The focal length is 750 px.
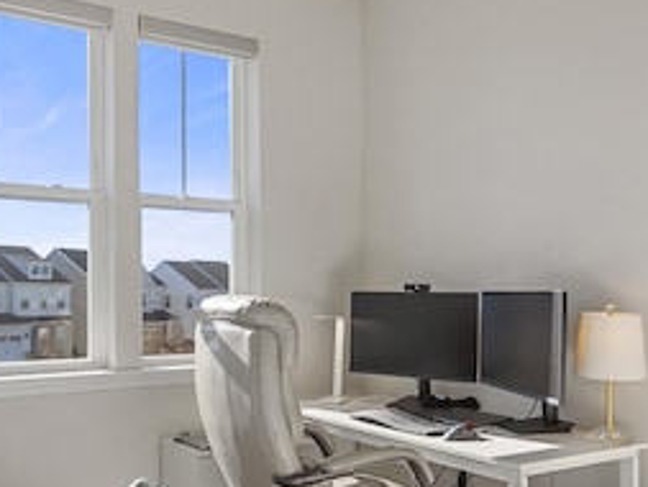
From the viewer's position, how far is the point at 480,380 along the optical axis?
2844 millimetres

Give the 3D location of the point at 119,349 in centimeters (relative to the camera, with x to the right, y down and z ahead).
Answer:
(-85, 45, 308)

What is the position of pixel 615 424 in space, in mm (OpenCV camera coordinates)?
(1008, 629, 2571)

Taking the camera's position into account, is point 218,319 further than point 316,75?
No

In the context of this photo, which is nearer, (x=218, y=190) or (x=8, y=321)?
(x=8, y=321)

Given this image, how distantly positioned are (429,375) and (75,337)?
1470 mm

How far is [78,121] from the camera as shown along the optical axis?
10.3ft

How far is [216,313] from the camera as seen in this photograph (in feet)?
7.39

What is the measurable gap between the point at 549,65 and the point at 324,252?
1363 mm

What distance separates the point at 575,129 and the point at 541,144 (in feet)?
0.50

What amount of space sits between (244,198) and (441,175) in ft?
3.05

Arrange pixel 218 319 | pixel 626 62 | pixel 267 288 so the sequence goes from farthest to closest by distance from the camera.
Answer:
pixel 267 288, pixel 626 62, pixel 218 319

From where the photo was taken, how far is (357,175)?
3.83 meters

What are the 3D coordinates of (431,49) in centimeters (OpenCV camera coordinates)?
(49, -87, 346)

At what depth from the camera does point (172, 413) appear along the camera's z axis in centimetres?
316

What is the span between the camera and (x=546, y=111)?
9.56ft

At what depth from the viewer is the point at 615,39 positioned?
268 centimetres

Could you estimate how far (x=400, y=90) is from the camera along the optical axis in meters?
3.63

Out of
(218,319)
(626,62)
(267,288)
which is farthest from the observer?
(267,288)

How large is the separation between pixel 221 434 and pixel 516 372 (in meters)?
1.08

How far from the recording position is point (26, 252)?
3.00m

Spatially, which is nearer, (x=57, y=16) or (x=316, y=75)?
(x=57, y=16)

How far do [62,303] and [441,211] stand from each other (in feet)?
5.51
